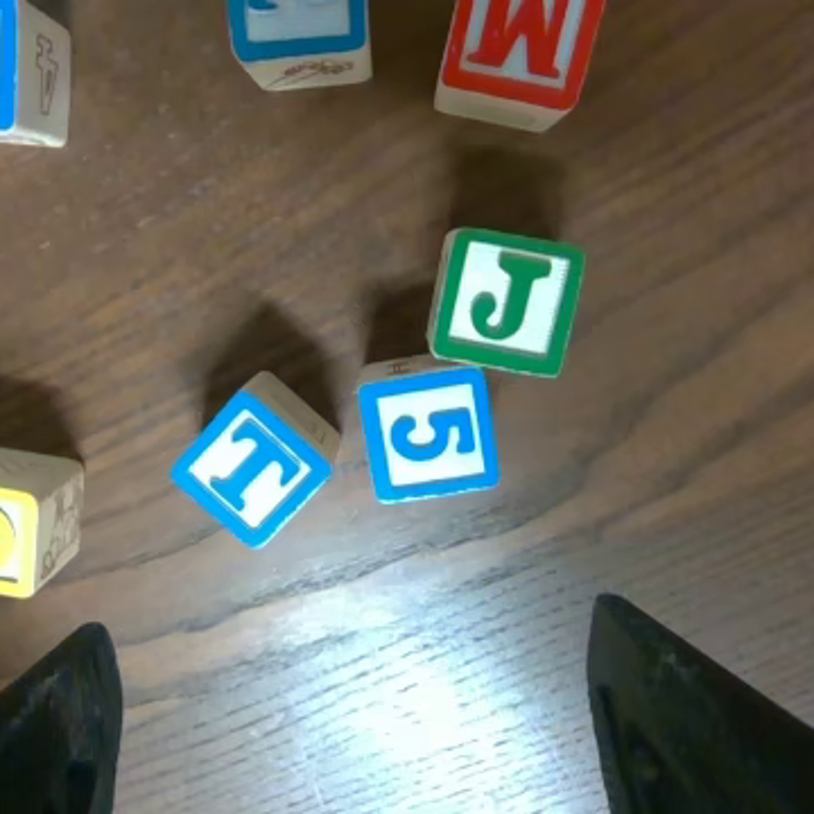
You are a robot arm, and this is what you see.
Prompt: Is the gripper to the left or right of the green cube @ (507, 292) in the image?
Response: left

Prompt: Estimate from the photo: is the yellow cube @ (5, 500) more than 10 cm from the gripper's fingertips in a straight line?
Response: yes

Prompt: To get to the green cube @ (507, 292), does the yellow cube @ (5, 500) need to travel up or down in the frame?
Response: up

